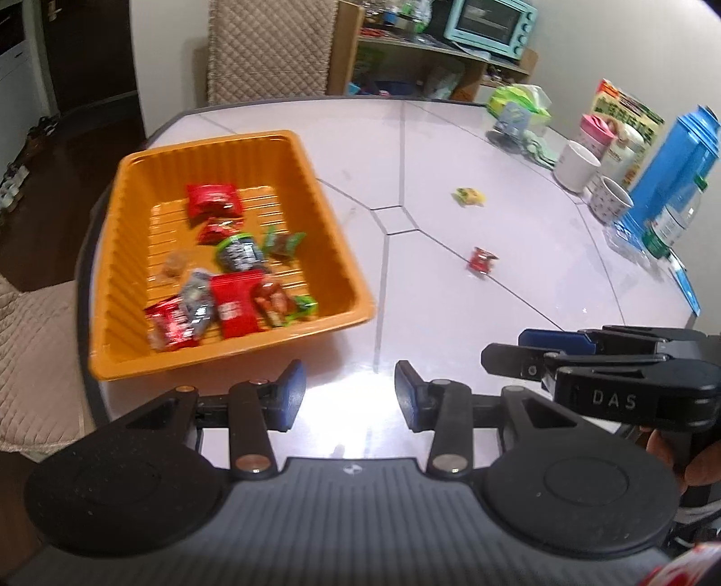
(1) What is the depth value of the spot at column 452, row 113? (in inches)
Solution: Roughly 26.7 in
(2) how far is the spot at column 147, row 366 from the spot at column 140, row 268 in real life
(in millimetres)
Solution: Roughly 141 mm
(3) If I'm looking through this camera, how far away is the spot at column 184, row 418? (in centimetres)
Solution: Roughly 7.5 cm
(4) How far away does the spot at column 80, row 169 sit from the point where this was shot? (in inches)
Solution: Roughly 57.0 in
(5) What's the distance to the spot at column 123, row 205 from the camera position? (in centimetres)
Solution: Roughly 27.7 cm
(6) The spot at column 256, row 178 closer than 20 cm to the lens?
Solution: No
